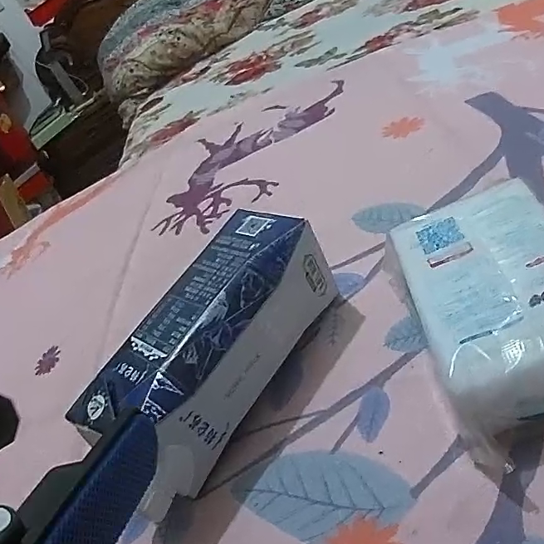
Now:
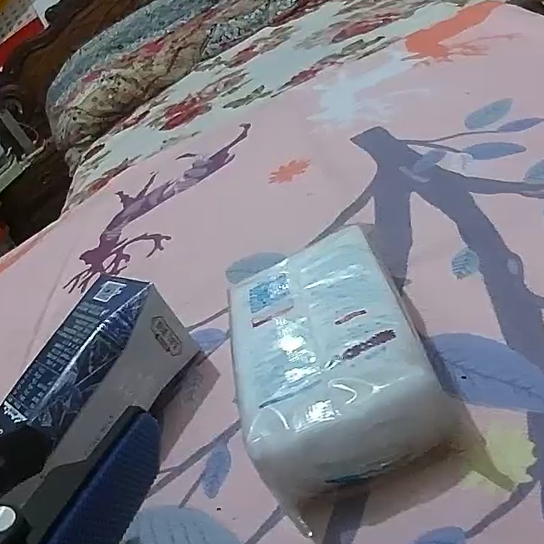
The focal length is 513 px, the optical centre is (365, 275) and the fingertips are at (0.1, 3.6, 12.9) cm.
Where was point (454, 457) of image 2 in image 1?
out of view
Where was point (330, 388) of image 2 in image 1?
[534, 325]
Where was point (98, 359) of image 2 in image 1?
[250, 294]
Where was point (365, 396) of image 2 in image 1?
out of view
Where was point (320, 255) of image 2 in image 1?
[486, 204]
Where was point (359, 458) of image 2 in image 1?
out of view
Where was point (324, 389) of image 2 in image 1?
[528, 326]
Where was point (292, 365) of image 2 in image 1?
[487, 303]
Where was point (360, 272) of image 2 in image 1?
[536, 221]
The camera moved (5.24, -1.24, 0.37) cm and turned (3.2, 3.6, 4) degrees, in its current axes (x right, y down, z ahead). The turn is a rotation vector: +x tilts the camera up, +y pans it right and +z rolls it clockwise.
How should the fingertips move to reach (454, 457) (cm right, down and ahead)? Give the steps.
Match in image 1: out of view, so can't triangulate
Estimated depth ≈ 15.2 cm
Right of the camera ≈ 2.8 cm
Down from the camera ≈ 5.7 cm
From the fingertips = (right, down, depth) − fingertips = (2.8, 5.7, 15.2) − (0.1, 3.6, 12.9) = (2.7, 2.1, 2.3) cm
Between the fingers? no
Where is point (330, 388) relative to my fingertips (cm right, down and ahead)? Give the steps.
Match in image 1: (534, 325)
Lens distortion: small
Without the rotation = (534, 325) rotated by (-3.2, -3.6, -4) degrees = (504, 342)
Shift in x = 504 − 330 = 174 px
Pixels from centre = 504 − 365 = 139 px
Depth = (focal length × move right − pixels from centre × move ahead) ÷ shift = (513 × 5.24 − 139 × 0.37) ÷ 174 = (2688.12 − 51.43) ÷ 174 = 2636.69 ÷ 174 = 15.2 cm
Right of the camera = (x − centre x) × depth ÷ focal length = (330 − 365) × 15.2 ÷ 513 = -1.0 cm
Down from the camera = (y − centre y) × depth ÷ focal length = (388 − 275) × 15.2 ÷ 513 = 3.3 cm
From the fingertips = (right, down, depth) − fingertips = (-1.0, 3.3, 15.2) − (0.1, 3.6, 12.9) = (-1.1, -0.3, 2.3) cm
Between the fingers? no
